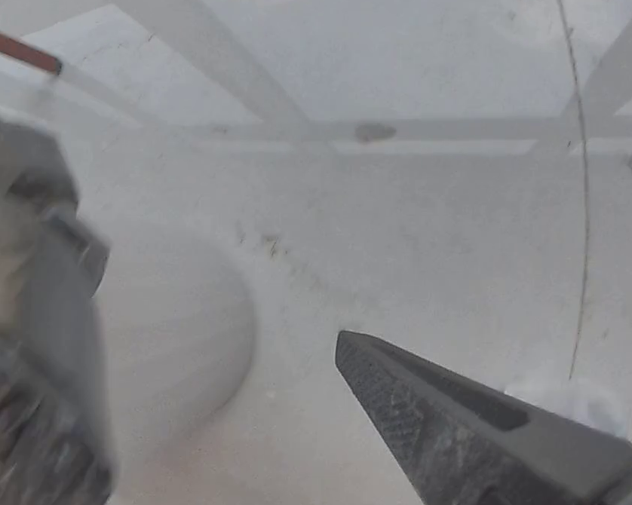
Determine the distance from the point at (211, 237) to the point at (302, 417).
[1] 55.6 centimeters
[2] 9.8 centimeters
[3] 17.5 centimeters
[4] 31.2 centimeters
3
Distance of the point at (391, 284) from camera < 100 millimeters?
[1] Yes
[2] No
2
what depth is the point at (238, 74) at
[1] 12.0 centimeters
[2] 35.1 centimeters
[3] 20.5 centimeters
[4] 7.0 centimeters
2
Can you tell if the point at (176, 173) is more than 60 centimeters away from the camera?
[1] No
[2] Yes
1
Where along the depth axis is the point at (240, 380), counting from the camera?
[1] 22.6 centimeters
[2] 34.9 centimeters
2
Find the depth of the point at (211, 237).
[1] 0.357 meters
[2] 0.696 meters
1
